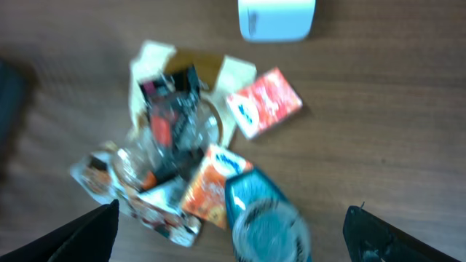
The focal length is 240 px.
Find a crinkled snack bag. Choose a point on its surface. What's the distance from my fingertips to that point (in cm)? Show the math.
Where the fingertips would meet: at (230, 217), depth ≈ 9.5 cm
Crinkled snack bag: at (223, 164), depth ≈ 24.1 cm
Ahead = object depth - fingertip depth = 24.1 - 9.5 = 14.6 cm
Right of the fingertips ≈ -0.7 cm
Down from the fingertips ≈ 0.0 cm
Distance = √(ahead² + right² + down²) = √(14.6² + (-0.7)² + 0.0²) = 14.6 cm
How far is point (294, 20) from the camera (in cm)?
28.5
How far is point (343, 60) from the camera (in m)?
0.300
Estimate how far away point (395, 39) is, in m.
0.299
